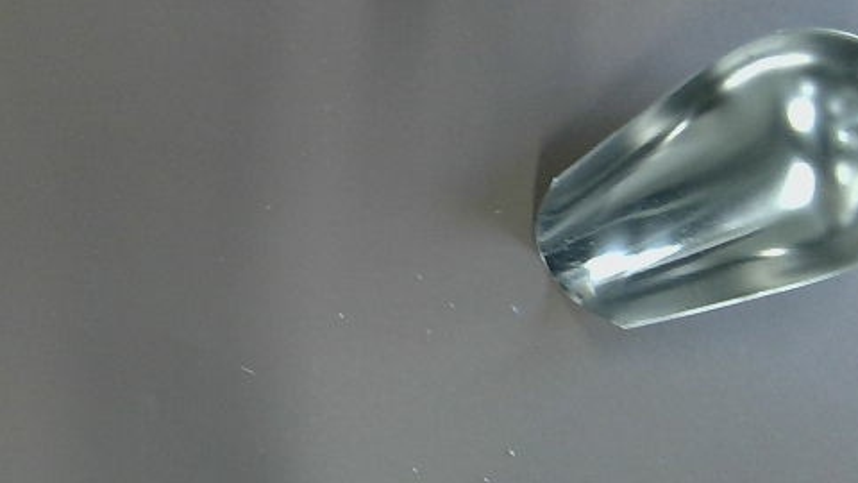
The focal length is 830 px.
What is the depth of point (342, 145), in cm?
35.5
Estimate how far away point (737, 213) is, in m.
0.330
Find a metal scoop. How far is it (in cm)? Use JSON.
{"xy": [728, 179], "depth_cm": 32.8}
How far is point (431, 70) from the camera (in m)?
0.354
